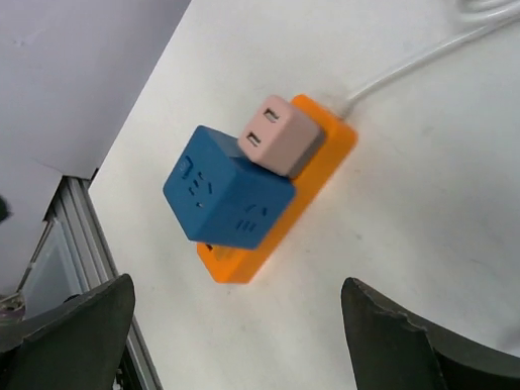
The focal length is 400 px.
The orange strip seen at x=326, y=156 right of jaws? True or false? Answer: True.
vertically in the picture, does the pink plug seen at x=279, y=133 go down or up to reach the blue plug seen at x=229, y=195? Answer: Down.
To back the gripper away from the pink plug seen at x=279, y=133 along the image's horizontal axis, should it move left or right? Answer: Left.
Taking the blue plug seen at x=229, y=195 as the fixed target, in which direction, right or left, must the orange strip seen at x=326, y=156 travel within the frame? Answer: Left.
